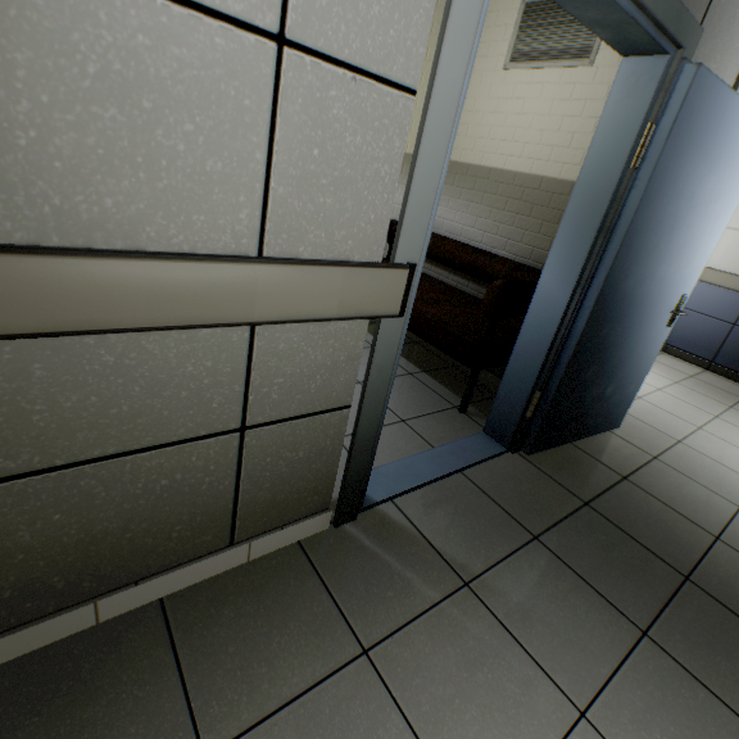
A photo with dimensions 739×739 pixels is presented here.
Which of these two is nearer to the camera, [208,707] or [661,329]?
[208,707]

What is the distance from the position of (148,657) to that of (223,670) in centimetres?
22

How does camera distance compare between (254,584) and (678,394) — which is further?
(678,394)

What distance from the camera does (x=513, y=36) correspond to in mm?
3028

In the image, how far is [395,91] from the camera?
1045 millimetres

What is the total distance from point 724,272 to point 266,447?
18.9 feet

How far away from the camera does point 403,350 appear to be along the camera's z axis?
12.0 feet

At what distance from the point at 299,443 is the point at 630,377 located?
240 centimetres

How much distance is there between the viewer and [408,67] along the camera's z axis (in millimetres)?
1032

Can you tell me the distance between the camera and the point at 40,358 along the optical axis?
883 mm

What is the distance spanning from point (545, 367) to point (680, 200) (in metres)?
1.06

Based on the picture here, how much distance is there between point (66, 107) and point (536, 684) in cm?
196

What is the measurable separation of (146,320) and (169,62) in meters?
0.51

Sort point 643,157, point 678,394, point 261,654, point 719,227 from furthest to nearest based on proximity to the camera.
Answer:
point 678,394 > point 719,227 > point 643,157 > point 261,654

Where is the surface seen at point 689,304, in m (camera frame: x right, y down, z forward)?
(4.03, -0.82, 5.05)

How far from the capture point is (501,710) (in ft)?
4.23

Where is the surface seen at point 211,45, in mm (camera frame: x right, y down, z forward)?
(-309, -635, 788)

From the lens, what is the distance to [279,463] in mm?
1447

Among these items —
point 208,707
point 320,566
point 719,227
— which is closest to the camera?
point 208,707

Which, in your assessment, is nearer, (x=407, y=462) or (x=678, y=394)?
(x=407, y=462)

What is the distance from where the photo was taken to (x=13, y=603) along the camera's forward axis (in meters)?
1.12

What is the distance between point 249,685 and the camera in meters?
1.22

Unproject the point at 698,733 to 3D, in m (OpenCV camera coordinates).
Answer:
(1.05, 1.16, 1.33)
